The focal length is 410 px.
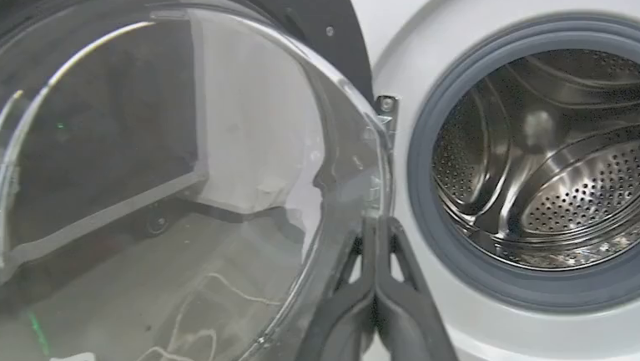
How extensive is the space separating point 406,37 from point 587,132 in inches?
17.97

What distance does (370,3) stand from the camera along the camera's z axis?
431 millimetres

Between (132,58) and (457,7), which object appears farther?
(457,7)

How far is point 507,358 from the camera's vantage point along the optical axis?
0.482 m

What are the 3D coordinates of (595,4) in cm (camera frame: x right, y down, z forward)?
(25.7, -16.8, 35.2)

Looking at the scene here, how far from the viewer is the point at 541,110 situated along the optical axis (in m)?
0.705

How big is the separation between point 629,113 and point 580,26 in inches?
15.11

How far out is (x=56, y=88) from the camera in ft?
0.698

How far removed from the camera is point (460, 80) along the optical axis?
427 mm

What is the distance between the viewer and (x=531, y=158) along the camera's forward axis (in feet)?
2.426

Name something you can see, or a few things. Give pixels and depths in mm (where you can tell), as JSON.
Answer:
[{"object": "grey seal", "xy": [574, 290], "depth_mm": 441}, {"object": "washing machine door", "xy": [106, 234]}]

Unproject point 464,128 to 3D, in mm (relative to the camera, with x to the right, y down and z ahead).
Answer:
(282, -103, 774)

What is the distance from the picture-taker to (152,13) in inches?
9.25

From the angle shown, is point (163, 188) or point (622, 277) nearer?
point (163, 188)

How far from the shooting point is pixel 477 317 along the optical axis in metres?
0.496

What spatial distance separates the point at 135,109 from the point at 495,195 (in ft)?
2.365

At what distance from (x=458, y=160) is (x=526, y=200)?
159 mm

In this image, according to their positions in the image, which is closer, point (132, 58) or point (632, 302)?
point (132, 58)
